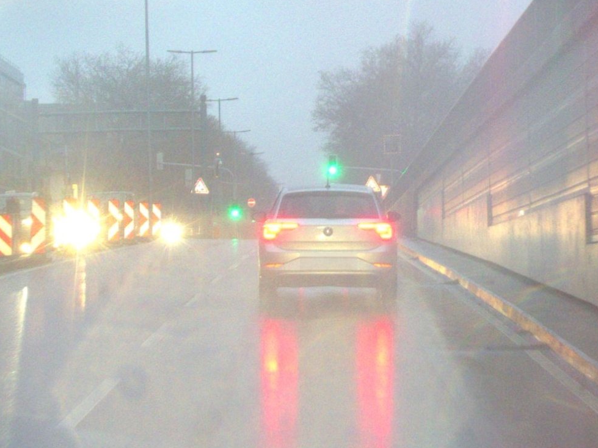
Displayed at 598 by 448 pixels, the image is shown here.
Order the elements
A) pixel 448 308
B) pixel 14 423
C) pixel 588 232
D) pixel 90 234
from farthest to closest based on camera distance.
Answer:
1. pixel 90 234
2. pixel 14 423
3. pixel 448 308
4. pixel 588 232

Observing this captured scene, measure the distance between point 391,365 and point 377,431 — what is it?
0.78 meters

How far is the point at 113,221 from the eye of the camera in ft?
159

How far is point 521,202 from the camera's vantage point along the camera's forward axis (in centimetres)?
3098

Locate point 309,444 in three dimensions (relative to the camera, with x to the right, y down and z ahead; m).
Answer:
(0.13, 2.55, 24.39)

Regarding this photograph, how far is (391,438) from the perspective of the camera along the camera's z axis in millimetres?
24379

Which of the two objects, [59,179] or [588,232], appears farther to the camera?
[59,179]

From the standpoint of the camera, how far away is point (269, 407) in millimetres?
24309

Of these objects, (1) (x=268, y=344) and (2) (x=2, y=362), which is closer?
(1) (x=268, y=344)

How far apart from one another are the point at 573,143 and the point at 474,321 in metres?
2.41

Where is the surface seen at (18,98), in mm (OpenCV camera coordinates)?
(-5180, -2305, 38725)

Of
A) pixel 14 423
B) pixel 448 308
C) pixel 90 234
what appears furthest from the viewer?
pixel 90 234

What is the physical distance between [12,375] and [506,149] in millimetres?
9753

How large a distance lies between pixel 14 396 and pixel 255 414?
13.3 m

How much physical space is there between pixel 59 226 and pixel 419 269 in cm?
1559

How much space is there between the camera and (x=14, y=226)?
36681 mm

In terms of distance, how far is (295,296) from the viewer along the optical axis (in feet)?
80.5

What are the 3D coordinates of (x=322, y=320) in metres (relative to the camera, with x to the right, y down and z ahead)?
(0.28, 1.13, 24.46)

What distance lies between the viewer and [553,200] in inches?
1036

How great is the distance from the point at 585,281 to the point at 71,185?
711 inches

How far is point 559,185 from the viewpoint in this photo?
25186 millimetres

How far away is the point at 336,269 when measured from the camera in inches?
961

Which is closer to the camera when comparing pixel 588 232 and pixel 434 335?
pixel 588 232
